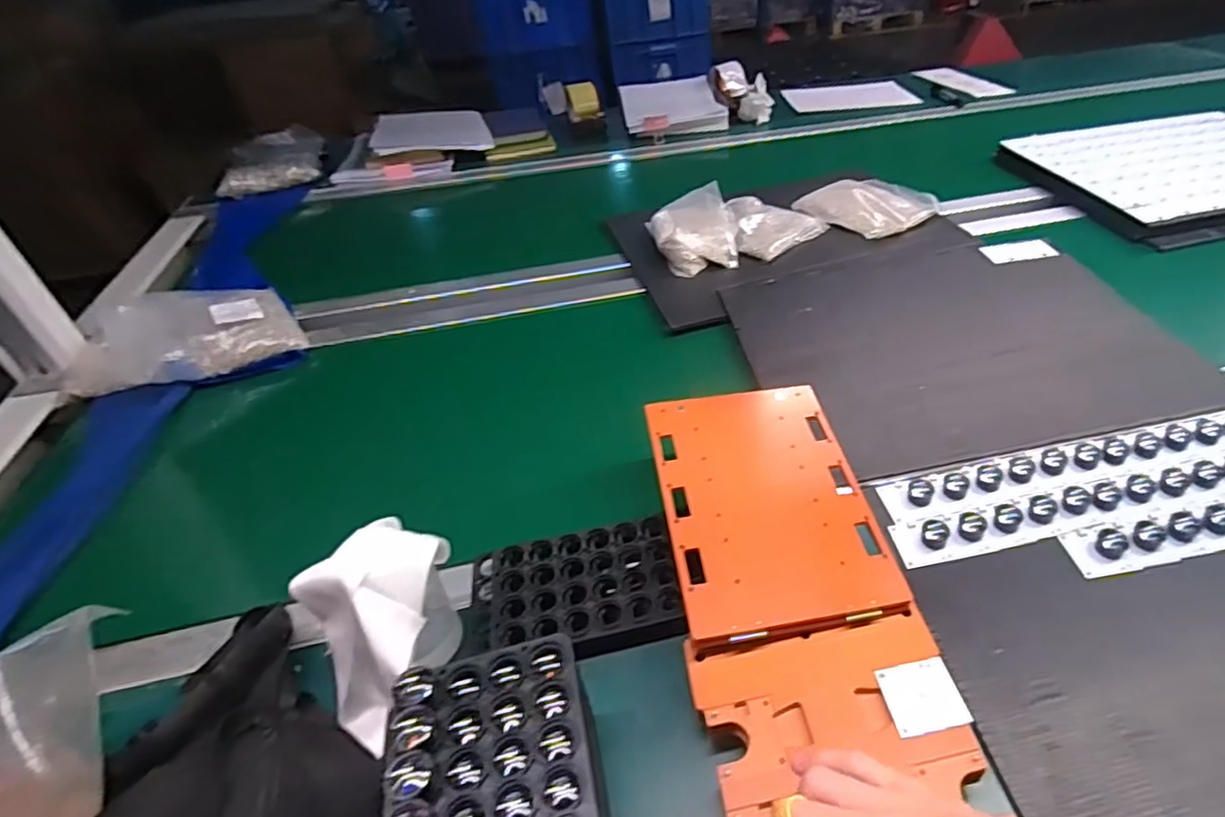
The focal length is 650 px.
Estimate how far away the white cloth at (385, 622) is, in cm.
44.6
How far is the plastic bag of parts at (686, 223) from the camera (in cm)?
96.5
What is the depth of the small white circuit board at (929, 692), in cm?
42.4
